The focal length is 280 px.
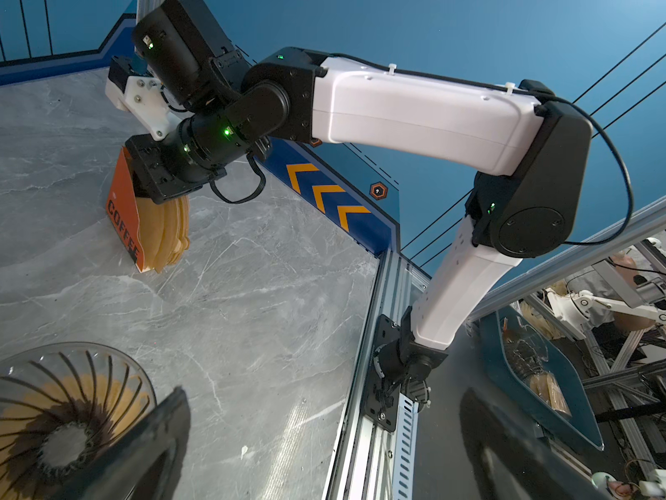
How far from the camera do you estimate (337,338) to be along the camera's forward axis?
1.711 ft

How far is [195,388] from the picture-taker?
0.357 m

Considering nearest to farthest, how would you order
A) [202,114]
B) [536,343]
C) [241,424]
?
[202,114]
[241,424]
[536,343]

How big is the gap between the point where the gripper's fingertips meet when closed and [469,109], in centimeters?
22.7

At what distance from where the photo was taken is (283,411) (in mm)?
402

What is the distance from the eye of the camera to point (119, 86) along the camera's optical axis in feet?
0.977

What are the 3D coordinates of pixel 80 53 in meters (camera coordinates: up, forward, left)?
(0.354, 0.518, 0.486)

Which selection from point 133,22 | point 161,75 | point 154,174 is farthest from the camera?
point 133,22

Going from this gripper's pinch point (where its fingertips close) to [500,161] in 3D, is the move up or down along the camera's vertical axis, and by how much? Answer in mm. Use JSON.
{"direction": "up", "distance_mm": 119}

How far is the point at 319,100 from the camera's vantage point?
0.230 m

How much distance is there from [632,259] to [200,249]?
3.227 feet

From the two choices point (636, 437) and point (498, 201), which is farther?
point (636, 437)

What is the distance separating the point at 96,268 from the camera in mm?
363

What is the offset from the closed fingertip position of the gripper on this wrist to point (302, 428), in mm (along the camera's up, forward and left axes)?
(-190, 311, 41)

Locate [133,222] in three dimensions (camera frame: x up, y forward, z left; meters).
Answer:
(0.034, 0.357, 0.259)

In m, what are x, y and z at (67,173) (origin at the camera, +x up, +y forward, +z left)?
(0.107, 0.404, 0.395)

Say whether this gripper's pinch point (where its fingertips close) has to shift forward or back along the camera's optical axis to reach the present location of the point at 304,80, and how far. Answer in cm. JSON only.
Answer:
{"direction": "forward", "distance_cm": 12.8}

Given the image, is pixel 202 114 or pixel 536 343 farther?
pixel 536 343

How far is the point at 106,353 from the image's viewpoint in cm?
19.6

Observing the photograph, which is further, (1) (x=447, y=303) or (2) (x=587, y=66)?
(2) (x=587, y=66)

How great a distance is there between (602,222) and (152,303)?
82.9 centimetres

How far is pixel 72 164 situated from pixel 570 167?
24.19 inches

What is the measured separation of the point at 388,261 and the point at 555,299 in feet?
2.822

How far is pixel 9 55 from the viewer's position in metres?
0.423

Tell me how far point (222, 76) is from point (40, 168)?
0.356 m

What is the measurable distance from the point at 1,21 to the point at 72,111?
0.124 meters

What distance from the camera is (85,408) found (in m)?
0.213
